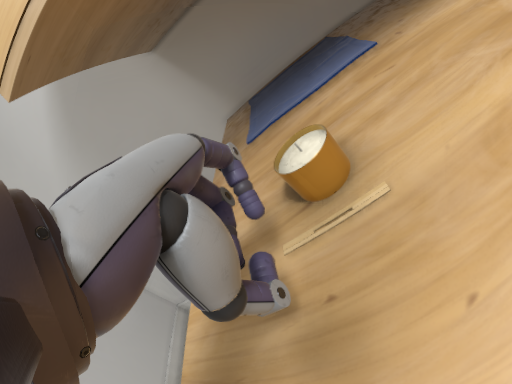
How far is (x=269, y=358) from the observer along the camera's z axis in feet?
0.503

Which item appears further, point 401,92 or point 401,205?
point 401,92

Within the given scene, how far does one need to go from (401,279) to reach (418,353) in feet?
0.160

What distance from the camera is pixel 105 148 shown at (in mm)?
846

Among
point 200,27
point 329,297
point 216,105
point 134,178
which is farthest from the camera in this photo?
point 216,105

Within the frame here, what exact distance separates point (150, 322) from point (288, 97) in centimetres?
157.9

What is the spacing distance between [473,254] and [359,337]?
8.5cm

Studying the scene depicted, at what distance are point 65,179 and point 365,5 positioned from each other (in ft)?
4.742

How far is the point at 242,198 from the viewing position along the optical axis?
175 mm

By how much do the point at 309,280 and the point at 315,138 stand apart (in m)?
0.130

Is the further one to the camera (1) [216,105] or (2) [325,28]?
(1) [216,105]

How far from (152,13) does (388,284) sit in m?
0.624

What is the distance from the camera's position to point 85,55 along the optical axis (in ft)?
1.000

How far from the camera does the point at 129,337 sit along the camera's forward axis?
1.158 meters

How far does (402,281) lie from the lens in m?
0.123

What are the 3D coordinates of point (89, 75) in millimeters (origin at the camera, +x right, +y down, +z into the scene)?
(-610, -427, 663)

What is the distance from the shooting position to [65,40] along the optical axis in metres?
0.216

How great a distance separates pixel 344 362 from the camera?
0.115 metres

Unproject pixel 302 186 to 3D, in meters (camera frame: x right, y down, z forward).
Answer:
(0.043, -0.005, 0.217)

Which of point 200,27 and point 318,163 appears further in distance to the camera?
point 200,27

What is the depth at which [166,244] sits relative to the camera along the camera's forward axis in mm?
78

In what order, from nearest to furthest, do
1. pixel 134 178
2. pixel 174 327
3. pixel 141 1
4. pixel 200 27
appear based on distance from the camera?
pixel 134 178
pixel 141 1
pixel 200 27
pixel 174 327

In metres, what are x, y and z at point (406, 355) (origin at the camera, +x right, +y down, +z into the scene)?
(0.082, 0.089, 0.092)
